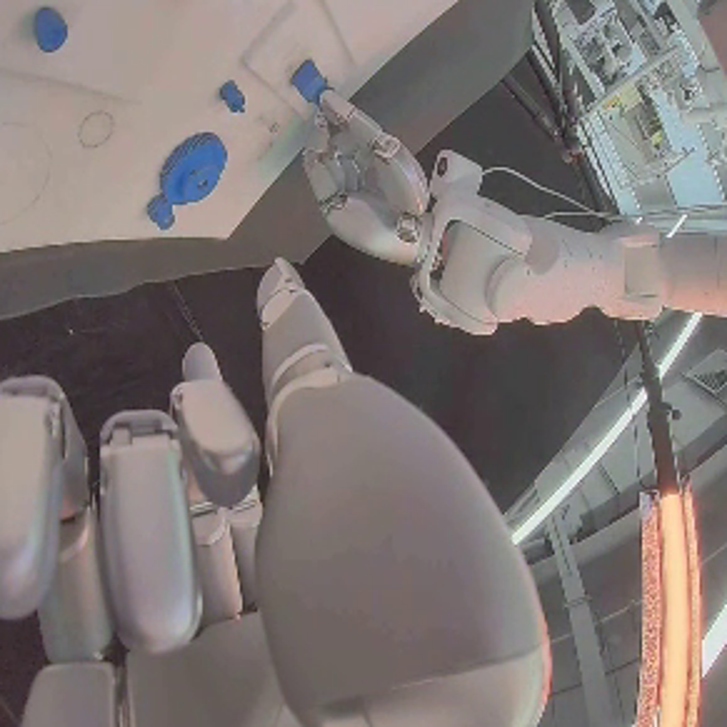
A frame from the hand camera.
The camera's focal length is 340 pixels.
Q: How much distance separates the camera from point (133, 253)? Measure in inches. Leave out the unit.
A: 11.0
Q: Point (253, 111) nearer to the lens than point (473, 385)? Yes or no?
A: Yes.
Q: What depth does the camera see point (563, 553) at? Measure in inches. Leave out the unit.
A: 90.7
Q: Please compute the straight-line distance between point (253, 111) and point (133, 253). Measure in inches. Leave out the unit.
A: 6.4
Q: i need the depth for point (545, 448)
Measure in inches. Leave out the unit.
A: 50.4
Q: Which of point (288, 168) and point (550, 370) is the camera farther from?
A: point (550, 370)
